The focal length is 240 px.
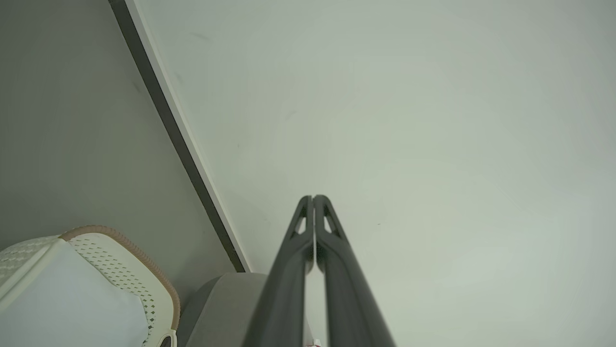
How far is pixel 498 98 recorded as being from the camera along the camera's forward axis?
0.56 meters

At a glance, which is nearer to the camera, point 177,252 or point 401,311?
point 177,252

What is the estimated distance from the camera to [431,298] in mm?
1004

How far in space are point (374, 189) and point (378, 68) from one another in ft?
1.15

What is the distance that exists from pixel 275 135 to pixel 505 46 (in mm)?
585

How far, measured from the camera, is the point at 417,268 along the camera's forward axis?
0.91m

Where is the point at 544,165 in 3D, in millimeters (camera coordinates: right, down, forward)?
(670, -52, 638)

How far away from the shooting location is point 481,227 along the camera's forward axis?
0.78 m

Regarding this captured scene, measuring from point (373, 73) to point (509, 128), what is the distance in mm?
394

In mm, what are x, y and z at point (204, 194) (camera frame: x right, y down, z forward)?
(-358, 38, 806)

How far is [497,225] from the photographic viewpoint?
30.15 inches

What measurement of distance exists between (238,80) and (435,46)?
474mm

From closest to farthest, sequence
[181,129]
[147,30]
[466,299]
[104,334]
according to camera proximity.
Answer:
[104,334]
[147,30]
[181,129]
[466,299]

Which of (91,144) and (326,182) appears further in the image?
(326,182)

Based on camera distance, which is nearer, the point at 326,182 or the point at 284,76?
the point at 284,76

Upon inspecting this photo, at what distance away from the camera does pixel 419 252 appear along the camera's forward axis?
0.87 metres

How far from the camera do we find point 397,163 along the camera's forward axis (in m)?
0.68

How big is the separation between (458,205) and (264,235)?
2.223 ft

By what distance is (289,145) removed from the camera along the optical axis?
68.2cm

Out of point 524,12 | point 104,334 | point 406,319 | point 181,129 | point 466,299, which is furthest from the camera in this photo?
point 406,319

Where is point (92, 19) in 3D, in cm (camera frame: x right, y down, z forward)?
(-47.0, -35.8, 47.7)

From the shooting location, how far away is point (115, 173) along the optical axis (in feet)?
1.70

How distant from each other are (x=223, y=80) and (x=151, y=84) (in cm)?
20.2
